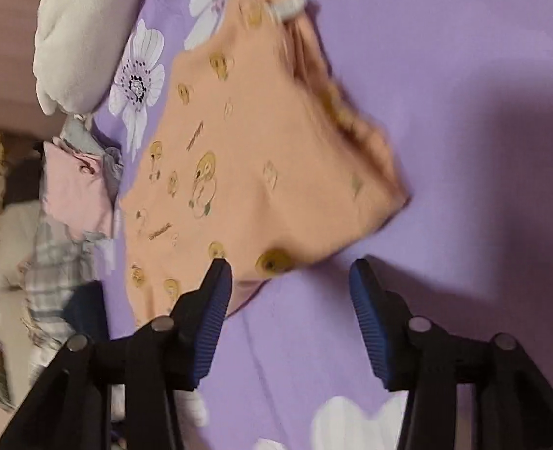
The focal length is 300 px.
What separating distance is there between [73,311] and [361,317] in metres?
0.821

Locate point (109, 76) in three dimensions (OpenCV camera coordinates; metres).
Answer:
(-0.320, -0.265, 0.450)

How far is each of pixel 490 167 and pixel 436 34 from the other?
0.059 metres

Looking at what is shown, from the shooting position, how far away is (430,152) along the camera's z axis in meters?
0.096

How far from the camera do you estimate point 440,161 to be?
9.3 cm

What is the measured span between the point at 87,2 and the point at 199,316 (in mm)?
482

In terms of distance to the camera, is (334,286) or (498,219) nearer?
(498,219)

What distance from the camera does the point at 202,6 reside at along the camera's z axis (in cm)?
28.0

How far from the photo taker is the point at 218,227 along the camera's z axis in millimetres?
192

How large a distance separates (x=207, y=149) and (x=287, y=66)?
0.313 feet

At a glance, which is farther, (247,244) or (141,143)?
(141,143)

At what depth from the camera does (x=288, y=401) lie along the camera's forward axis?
0.496 feet

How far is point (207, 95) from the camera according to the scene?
0.218m

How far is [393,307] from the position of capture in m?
0.087

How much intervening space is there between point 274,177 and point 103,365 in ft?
0.378

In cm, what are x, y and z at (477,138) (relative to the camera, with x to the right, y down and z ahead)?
(6.8, -2.7, 8.2)

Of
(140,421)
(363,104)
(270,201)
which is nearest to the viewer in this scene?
(140,421)

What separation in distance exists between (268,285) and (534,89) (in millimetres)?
157

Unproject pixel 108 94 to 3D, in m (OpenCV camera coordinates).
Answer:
(-0.339, -0.247, 0.490)

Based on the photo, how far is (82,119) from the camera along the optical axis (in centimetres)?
54.9

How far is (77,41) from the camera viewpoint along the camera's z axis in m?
0.339

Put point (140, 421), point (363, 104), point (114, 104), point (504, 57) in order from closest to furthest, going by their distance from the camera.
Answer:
point (140, 421) < point (504, 57) < point (363, 104) < point (114, 104)

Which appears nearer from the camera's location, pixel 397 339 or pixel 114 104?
pixel 397 339
